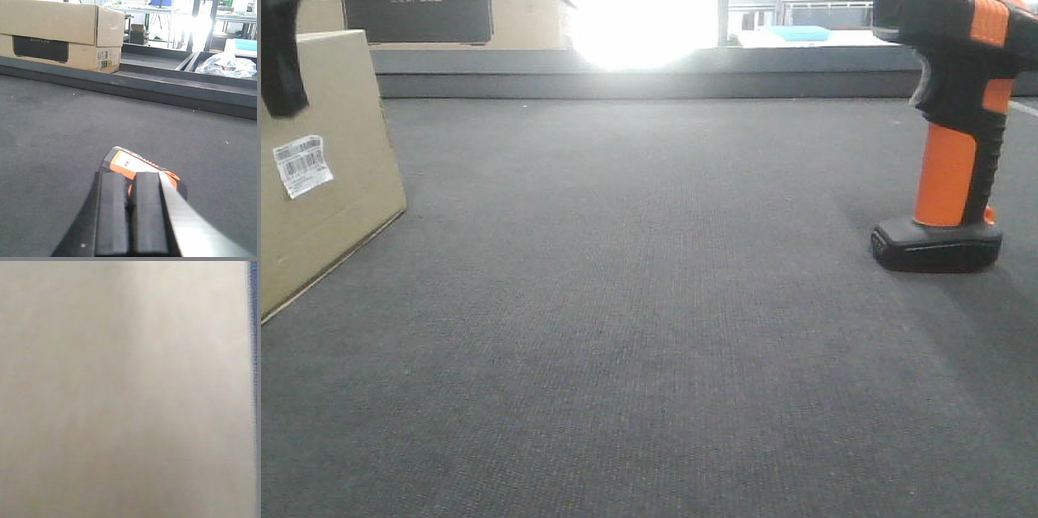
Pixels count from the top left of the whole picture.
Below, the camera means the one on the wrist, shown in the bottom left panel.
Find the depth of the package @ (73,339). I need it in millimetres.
Looks like 97mm.
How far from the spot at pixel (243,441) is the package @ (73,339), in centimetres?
Approximately 3.9cm.
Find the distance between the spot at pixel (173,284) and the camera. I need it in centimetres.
Maybe 9.9cm.
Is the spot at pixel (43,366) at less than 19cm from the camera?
Yes
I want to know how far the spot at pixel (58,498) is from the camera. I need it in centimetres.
Its depth is about 10.1cm.
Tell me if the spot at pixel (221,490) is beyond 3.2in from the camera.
Yes
